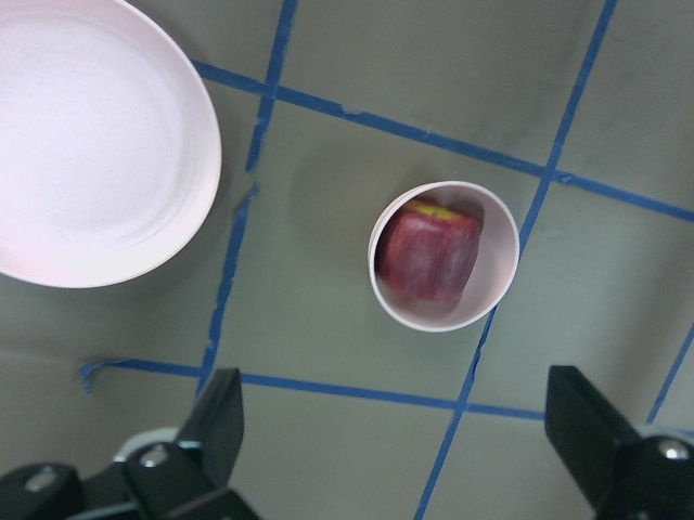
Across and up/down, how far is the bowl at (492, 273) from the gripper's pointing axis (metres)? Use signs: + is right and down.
[0.094, 0.026]
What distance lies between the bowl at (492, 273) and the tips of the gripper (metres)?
0.271
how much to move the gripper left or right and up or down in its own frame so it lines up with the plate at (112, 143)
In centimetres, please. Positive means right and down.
[-18.4, -7.6]
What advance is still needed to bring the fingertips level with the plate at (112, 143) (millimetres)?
206
